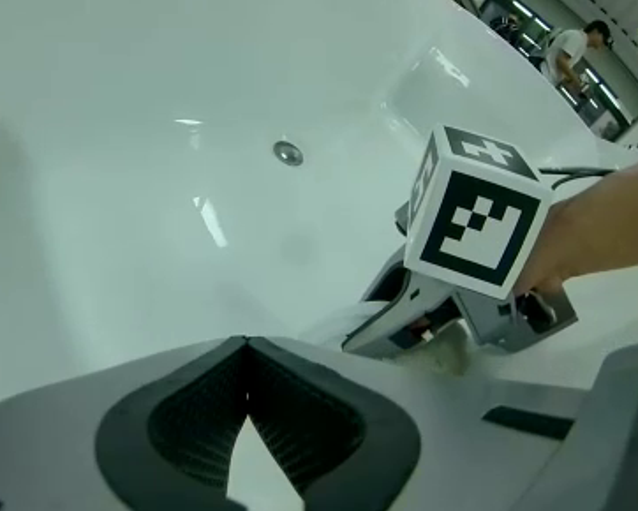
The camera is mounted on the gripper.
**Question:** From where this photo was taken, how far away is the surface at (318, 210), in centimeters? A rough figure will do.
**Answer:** Roughly 47cm

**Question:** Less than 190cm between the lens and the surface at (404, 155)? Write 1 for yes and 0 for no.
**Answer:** 1

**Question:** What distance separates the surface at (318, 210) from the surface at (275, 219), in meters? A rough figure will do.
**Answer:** Roughly 0.09m

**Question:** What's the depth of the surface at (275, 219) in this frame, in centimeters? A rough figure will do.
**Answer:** Roughly 40cm

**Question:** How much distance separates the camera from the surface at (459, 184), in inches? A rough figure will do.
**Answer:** Roughly 5in

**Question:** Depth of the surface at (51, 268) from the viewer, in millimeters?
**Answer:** Roughly 186mm

